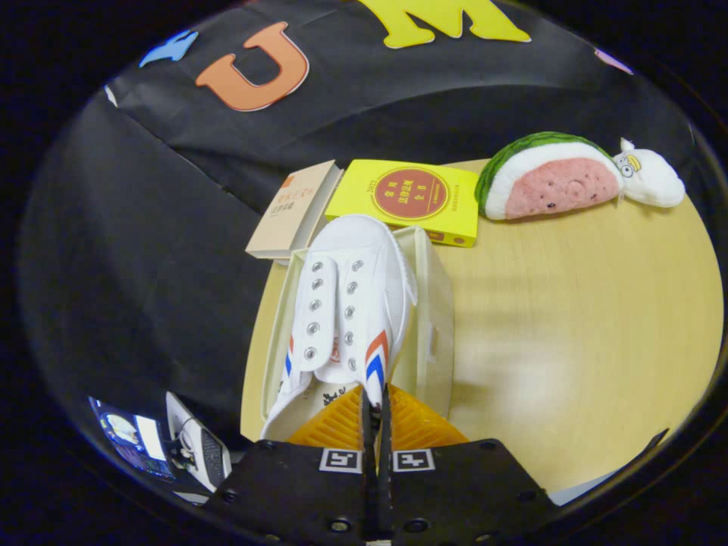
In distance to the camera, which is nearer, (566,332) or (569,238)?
(566,332)

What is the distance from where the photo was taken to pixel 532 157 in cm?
25.9

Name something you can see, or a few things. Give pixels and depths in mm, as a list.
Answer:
- watermelon-slice plush (548, 178): 262 mm
- beige book (293, 212): 479 mm
- round pale wooden table (572, 334): 232 mm
- translucent plastic storage box (433, 303): 233 mm
- white canvas shoe (345, 311): 156 mm
- yellow book (413, 199): 402 mm

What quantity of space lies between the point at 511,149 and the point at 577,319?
1.030 ft

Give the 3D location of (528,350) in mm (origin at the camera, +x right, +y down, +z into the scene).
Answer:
(222, 121, 261)

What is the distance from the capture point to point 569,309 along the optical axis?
0.25 m

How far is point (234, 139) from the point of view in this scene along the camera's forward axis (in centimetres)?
55.6

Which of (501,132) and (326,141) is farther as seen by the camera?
(326,141)

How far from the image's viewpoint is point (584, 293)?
24.5cm

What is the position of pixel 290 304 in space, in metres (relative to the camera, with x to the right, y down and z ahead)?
(-0.098, 0.047, 0.314)

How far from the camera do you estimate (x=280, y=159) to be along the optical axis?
2.089 feet

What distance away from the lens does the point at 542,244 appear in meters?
0.32

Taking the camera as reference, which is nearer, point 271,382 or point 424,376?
point 424,376

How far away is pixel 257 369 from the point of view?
1.649 feet

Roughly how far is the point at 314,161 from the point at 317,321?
65.0cm

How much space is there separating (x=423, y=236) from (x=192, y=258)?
819 millimetres

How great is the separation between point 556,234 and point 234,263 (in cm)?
96.8

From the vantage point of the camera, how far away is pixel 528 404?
0.725 ft
